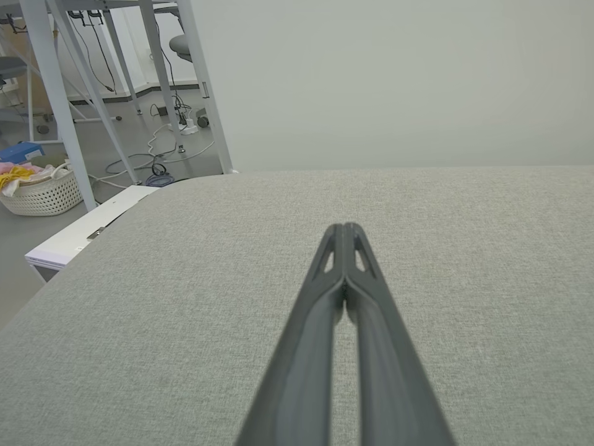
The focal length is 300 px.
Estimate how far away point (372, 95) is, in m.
0.636
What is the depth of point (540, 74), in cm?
57.9
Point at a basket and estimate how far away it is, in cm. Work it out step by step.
Location: (44, 199)
Edges: (35, 183), (50, 215)
Size in the image = √((50 − 35)² + (215 − 183)²) = 35 px
True size ≈ 12.8 cm
Depth = focal length × true size / size in the image = 300 × 12.8 / 35 = 109.7 cm
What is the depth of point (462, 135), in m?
0.666
